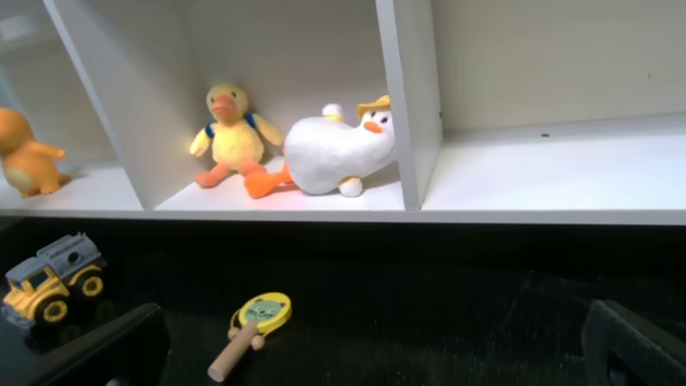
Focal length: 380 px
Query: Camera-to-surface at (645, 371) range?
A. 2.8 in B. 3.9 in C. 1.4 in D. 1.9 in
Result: A. 2.8 in
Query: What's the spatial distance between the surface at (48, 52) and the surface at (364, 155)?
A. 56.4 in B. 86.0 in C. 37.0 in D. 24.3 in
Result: D. 24.3 in
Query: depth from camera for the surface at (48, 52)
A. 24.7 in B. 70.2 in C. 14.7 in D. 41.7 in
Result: A. 24.7 in
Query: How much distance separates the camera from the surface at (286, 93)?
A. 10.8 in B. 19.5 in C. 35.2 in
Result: B. 19.5 in
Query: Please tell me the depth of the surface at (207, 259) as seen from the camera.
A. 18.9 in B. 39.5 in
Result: A. 18.9 in
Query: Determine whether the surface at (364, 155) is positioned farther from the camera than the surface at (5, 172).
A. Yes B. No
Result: B. No
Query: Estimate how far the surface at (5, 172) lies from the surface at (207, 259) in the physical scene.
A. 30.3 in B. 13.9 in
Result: B. 13.9 in
